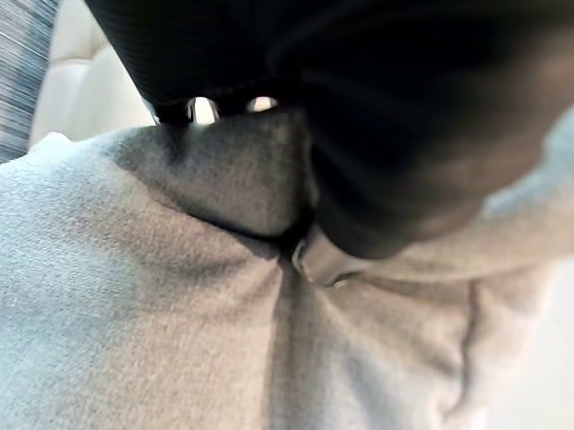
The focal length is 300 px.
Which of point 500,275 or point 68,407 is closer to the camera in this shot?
point 68,407

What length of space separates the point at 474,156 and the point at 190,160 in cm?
6.9

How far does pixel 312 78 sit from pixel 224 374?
0.078m

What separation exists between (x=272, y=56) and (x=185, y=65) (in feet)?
0.076

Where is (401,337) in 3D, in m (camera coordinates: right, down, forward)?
(0.037, 0.039, 0.095)

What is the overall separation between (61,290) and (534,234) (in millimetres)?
135

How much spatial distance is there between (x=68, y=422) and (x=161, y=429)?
2.4 centimetres

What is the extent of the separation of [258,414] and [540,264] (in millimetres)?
96

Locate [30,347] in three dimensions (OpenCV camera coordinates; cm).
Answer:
(-6.9, 3.6, 7.9)

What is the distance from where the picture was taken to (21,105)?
1.983 feet

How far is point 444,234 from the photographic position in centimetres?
8.1

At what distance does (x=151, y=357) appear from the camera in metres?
0.076

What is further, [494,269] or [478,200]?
[494,269]

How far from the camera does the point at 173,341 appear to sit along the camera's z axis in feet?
0.254

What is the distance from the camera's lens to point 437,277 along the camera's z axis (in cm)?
9.5

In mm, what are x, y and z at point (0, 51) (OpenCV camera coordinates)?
(-522, -297, 566)

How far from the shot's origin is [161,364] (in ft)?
0.250

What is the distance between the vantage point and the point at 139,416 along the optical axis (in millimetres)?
73

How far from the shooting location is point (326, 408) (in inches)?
3.42

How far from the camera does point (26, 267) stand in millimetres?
80
